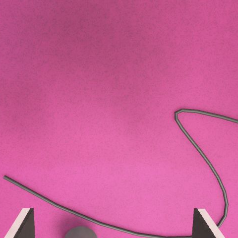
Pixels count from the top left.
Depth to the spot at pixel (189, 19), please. 237 millimeters
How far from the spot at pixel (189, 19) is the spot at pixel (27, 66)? 160 millimeters
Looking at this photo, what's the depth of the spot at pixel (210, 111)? 255 millimeters
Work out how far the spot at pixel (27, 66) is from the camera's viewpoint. 238 millimeters
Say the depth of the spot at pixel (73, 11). 231 millimeters
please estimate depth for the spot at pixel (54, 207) 267 millimeters
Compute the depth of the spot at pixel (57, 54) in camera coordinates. 237 millimeters
